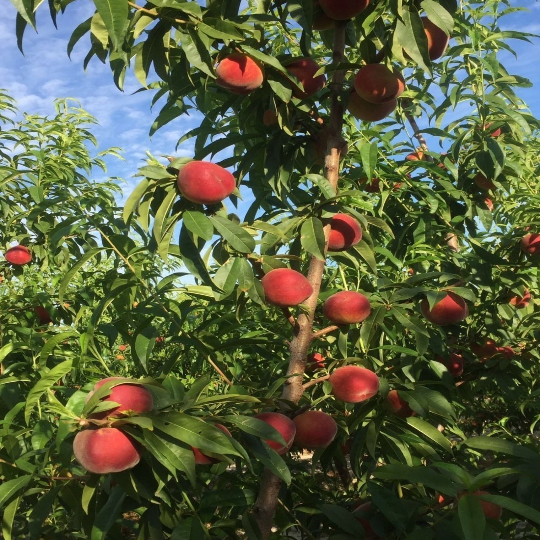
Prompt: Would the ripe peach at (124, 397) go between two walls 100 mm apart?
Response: Yes

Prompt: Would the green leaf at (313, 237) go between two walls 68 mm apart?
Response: Yes

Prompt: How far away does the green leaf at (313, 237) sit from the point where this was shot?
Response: 1087 mm

